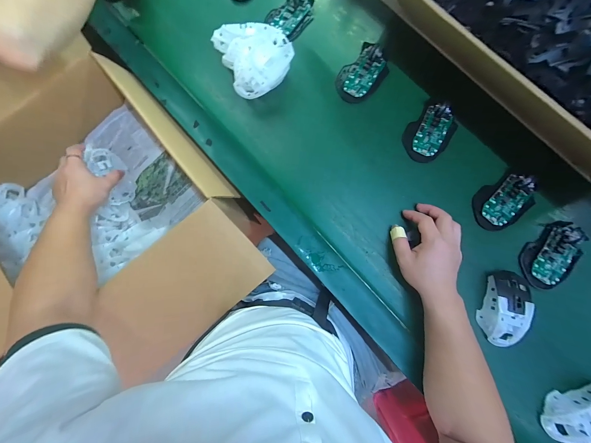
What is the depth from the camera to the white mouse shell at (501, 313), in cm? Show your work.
Opposite edges: (504, 270), (504, 347)
Real span parallel to the image plane ≈ 12.4 cm
Apparent span = 347 − 270 = 77 px
Focal length ≈ 250 px
Distance = focal length × real span / apparent span = 250 × 12.4 / 77 = 40.3 cm
